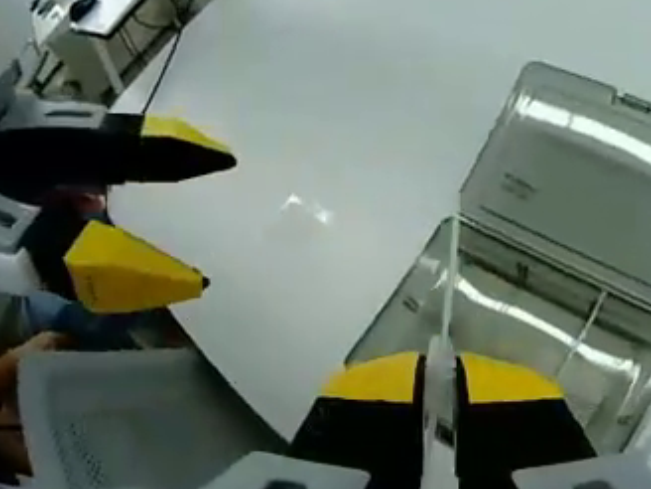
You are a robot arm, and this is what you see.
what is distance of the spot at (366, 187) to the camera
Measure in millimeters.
343 mm.

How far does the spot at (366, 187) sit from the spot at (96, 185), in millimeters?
218 mm.

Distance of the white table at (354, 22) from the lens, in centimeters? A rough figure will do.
45 cm.

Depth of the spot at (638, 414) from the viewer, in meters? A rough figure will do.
0.16 m.

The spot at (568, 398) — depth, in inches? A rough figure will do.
9 in.

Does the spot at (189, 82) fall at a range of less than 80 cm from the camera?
Yes.

